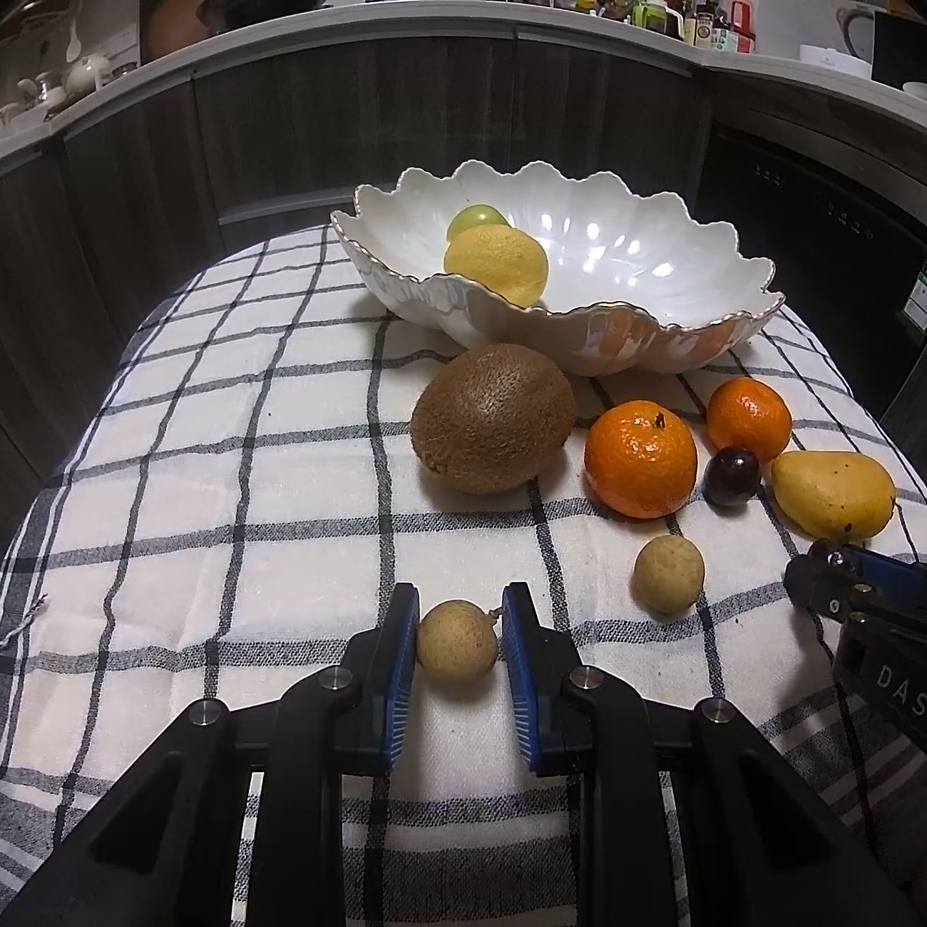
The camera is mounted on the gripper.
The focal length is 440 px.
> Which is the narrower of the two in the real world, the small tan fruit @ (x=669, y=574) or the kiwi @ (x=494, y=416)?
The small tan fruit
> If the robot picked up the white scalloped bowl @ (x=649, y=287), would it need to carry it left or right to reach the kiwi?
Left
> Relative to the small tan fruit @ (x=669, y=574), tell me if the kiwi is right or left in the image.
Left
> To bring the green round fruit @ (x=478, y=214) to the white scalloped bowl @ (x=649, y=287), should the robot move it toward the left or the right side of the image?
Right
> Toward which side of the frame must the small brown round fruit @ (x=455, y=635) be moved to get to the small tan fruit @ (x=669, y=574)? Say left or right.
Right
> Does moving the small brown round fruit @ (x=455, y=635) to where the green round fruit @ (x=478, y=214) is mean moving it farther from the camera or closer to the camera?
Farther
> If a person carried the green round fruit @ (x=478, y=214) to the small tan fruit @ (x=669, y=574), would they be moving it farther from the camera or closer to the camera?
Closer
